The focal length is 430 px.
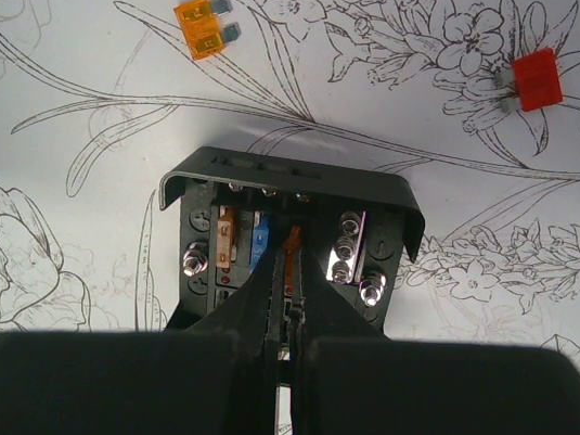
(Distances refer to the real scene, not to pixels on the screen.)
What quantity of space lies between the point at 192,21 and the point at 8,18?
2.84 inches

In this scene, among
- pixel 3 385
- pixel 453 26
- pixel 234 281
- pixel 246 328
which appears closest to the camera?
pixel 3 385

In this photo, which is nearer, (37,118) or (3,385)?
(3,385)

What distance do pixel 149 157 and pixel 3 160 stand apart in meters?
0.07

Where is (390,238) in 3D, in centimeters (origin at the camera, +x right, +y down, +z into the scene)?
(3.6, 0.7, 15.1)

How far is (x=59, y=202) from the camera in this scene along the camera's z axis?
0.615 ft

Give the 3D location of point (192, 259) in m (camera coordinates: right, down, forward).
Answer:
(-0.036, 0.015, 0.157)

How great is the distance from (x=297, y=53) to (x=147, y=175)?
79 millimetres

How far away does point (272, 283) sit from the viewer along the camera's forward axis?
0.11 metres

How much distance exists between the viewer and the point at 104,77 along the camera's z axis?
0.16 metres

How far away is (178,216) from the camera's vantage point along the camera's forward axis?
0.18 m

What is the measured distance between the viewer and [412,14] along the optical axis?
0.14 m

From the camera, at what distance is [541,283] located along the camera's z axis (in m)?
0.18

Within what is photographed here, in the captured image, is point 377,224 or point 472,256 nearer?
point 377,224

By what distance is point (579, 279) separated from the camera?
17.4 cm

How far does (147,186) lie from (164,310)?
64mm

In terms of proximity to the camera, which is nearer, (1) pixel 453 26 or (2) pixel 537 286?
(1) pixel 453 26

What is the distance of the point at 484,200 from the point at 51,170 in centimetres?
17.9

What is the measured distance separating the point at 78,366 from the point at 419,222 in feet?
0.41

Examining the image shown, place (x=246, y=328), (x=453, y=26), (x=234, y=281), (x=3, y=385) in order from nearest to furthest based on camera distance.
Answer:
(x=3, y=385) → (x=246, y=328) → (x=453, y=26) → (x=234, y=281)

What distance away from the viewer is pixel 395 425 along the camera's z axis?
0.100 ft

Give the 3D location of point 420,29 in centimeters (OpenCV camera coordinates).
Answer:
(4.4, -6.4, 14.2)

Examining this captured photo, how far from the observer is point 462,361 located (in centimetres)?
3.3
